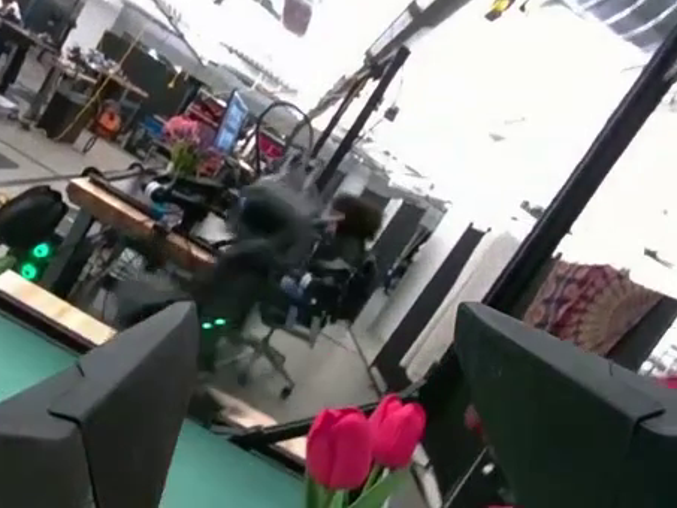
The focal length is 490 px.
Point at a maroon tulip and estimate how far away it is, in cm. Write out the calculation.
Location: (339, 435)
Endpoints: (307, 448), (371, 448)
Size in the image = 371 - 307 = 64 px
Physical size: about 3.5 cm
Depth = focal length * physical size / size in the image = 490 * 3.5 / 64 = 26.8 cm
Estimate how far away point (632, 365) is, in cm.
241.7
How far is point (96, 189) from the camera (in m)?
1.777
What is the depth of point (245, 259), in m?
0.473
